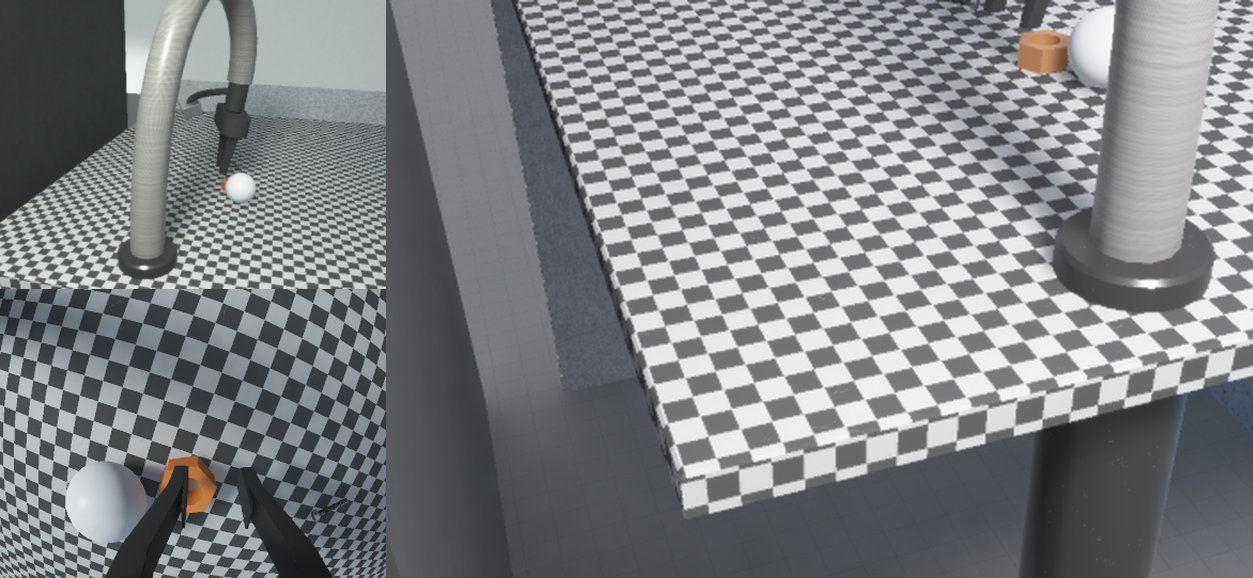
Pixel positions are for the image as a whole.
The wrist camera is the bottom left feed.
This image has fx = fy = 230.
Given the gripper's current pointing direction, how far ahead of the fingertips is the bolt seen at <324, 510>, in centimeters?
roughly 2.8 cm

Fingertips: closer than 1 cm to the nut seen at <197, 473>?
nope

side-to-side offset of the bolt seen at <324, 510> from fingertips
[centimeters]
right 11.2 cm

